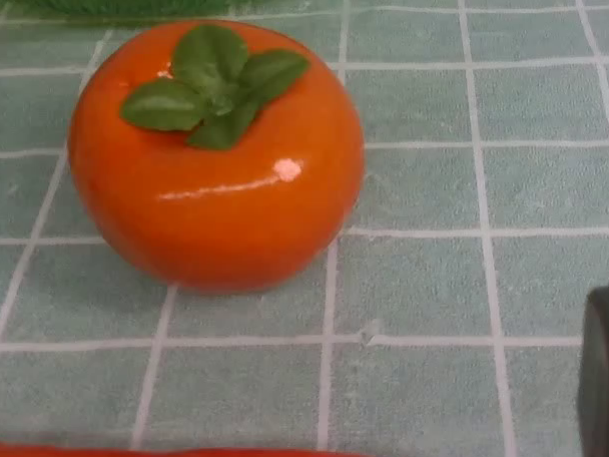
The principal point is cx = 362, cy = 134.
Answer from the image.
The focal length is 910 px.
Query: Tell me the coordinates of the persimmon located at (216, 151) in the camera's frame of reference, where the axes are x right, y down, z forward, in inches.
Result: [-1.5, 0.2, 9.5]
